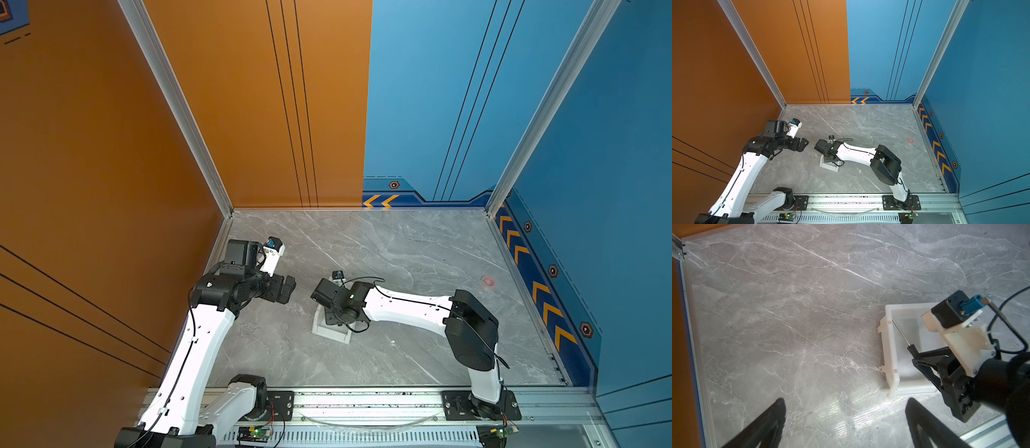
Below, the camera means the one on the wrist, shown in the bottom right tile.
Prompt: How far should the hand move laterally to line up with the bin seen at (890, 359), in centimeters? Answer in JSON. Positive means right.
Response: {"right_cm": 8.8}

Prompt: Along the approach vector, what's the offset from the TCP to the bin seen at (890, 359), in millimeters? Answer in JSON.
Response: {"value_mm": 147}

